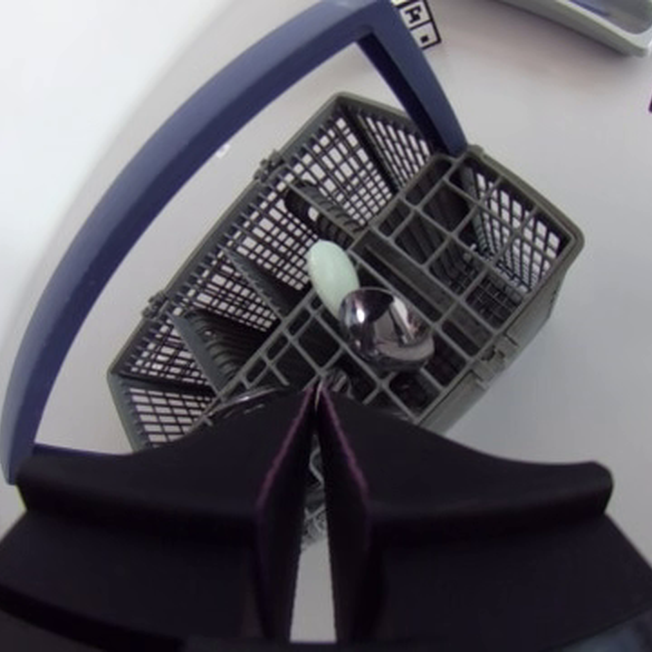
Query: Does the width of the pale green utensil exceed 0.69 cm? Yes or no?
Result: Yes
